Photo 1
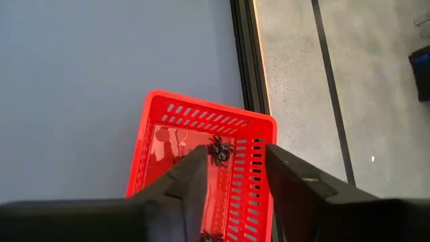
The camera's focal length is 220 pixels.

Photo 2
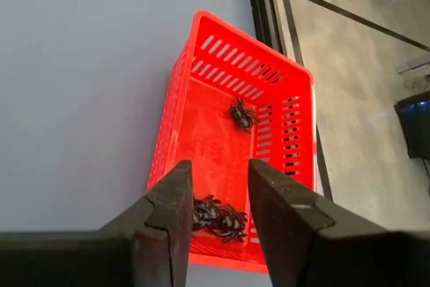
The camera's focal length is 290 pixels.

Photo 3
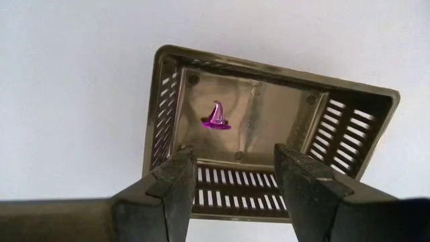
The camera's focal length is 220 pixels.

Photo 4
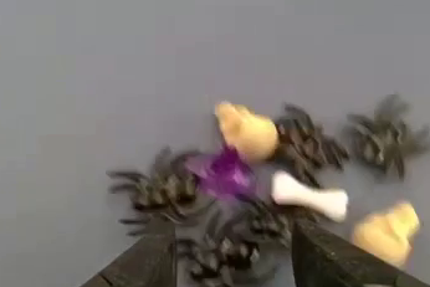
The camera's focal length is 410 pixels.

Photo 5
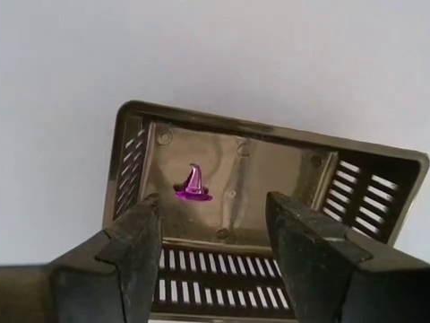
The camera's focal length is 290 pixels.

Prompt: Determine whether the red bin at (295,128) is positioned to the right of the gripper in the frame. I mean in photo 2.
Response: Yes.

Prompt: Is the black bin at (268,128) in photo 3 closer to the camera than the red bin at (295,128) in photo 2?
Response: Yes.

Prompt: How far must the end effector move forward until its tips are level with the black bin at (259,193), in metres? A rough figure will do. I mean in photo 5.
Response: 0.08

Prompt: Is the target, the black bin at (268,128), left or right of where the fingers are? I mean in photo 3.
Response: right

